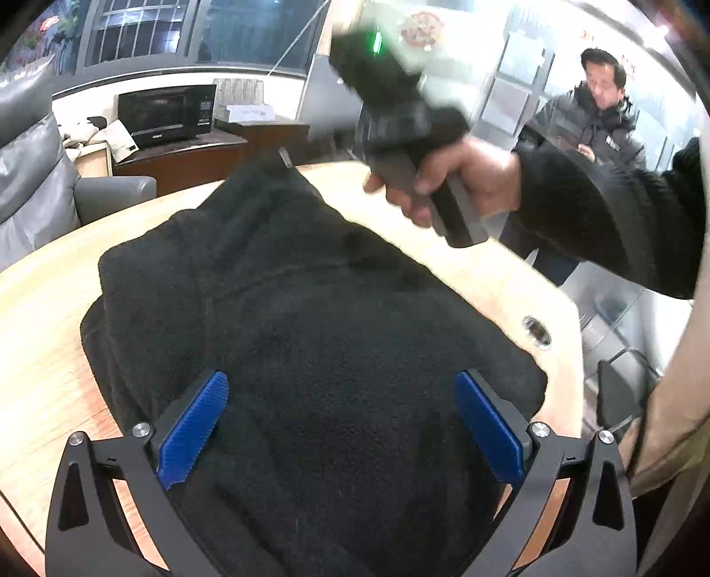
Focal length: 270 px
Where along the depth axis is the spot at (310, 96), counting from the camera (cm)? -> 166.6
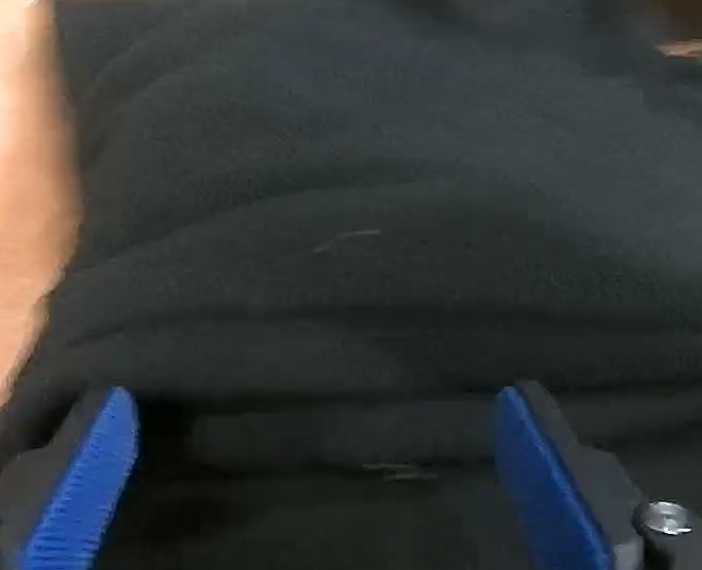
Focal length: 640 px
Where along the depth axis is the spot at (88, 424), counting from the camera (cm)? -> 9.7
